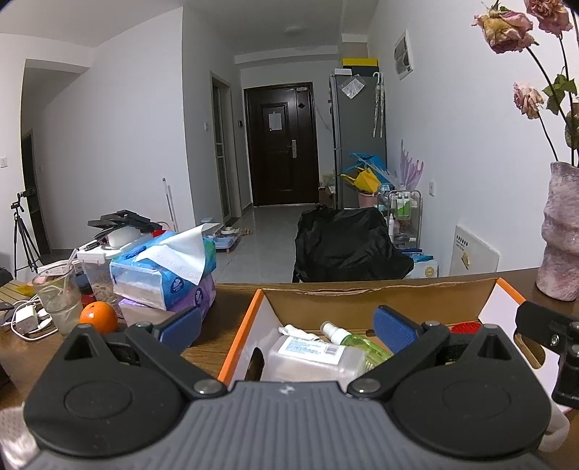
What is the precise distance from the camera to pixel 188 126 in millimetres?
2402

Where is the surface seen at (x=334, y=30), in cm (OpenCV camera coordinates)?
(63.7, -294.3, 289.6)

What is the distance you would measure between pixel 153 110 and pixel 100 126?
76.6 centimetres

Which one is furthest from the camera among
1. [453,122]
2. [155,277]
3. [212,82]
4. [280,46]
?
[280,46]

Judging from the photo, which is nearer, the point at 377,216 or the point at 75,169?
the point at 377,216

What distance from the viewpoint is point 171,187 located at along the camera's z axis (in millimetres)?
2492

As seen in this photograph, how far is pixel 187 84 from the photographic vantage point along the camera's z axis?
7.468 feet

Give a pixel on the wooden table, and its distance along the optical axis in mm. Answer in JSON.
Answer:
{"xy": [203, 347], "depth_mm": 326}

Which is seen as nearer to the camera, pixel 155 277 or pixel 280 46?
pixel 155 277

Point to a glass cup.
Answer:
(60,300)

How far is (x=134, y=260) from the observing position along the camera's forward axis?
0.986 ft

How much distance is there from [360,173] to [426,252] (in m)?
1.058

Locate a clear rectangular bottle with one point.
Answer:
(311, 356)

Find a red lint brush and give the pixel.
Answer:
(465, 328)

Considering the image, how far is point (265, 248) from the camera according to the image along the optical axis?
9.065 ft

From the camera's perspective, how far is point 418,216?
178.5 cm

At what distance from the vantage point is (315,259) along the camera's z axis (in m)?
1.364

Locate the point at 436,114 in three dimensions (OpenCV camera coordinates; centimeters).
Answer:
(89.4, -76.3, 132.8)

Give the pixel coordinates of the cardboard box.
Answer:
(380, 298)

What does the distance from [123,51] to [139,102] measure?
76.0 cm

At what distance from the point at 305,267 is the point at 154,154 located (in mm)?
2077

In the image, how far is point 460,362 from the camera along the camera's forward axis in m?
0.060

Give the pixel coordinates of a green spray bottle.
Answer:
(356,342)
